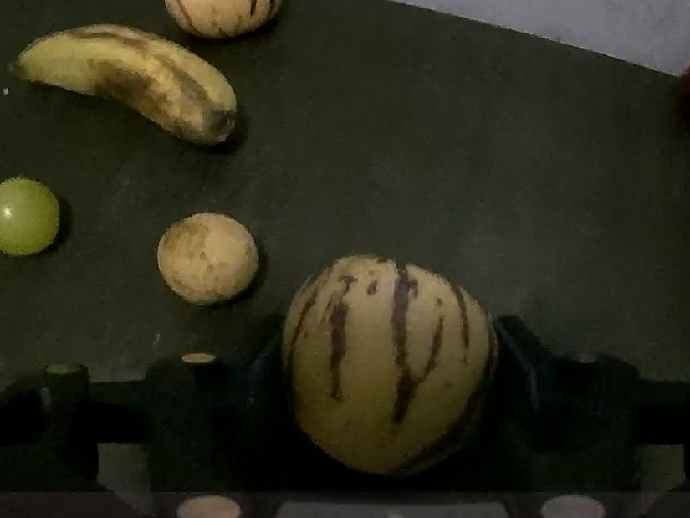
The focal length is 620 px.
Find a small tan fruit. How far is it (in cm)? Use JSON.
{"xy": [207, 257], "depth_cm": 16.4}
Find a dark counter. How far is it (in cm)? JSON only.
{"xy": [469, 171], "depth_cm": 22.2}
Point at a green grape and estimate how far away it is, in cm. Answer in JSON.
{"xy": [23, 215], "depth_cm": 17.6}
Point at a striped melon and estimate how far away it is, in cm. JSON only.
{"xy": [390, 366], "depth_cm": 12.0}
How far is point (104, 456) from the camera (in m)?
0.15
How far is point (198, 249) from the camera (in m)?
0.17
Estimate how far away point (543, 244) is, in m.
0.20
